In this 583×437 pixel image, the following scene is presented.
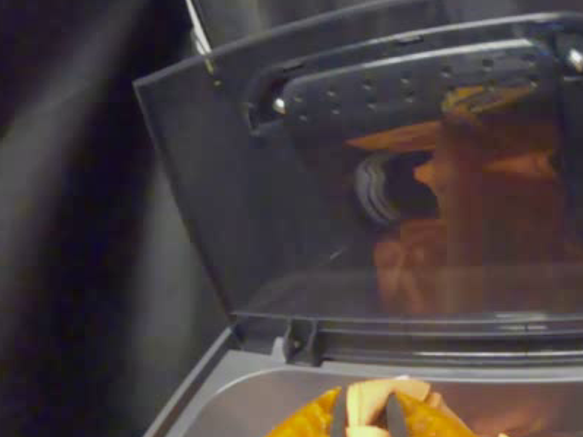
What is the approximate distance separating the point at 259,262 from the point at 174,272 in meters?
0.22

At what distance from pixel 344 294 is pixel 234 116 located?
147mm

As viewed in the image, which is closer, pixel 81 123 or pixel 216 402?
pixel 216 402

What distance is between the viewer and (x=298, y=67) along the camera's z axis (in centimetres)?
23.9

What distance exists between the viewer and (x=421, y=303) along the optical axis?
285 millimetres

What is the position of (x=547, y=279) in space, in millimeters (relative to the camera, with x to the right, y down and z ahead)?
(145, 42, 245)

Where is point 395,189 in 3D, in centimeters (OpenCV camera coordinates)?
(5.6, -1.8, 25.7)

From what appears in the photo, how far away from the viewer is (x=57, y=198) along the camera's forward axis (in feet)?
1.36

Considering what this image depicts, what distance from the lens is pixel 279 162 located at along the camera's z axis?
0.908ft

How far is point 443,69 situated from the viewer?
20.5 centimetres

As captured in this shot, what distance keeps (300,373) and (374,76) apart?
218 mm

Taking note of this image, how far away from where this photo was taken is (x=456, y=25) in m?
0.19

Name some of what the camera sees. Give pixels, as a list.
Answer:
- clear dark lid [453, 154]

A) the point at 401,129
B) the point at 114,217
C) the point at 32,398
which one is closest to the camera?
the point at 401,129

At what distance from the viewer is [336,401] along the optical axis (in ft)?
0.44

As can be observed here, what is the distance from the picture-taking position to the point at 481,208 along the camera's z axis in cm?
24.1

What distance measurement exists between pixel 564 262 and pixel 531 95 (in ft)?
0.37

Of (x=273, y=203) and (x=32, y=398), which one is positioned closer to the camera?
(x=273, y=203)
